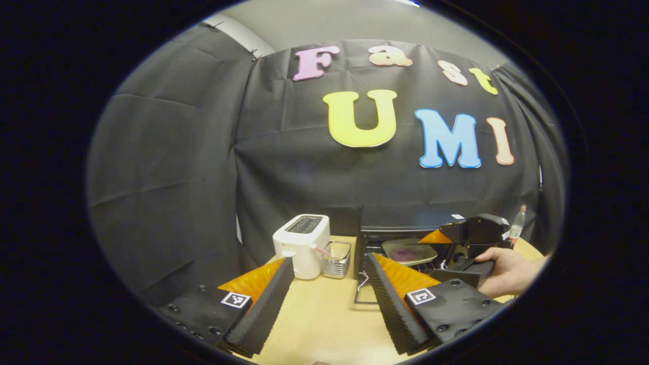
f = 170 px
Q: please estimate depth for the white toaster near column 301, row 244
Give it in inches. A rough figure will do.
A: 16 inches
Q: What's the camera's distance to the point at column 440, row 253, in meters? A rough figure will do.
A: 0.36 meters
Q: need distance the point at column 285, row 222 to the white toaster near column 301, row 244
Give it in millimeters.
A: 438 millimeters
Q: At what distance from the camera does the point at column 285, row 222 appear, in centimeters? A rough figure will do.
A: 81 centimeters
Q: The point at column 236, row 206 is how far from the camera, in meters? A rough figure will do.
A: 0.72 meters
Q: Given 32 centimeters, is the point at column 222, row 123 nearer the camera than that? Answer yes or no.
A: no
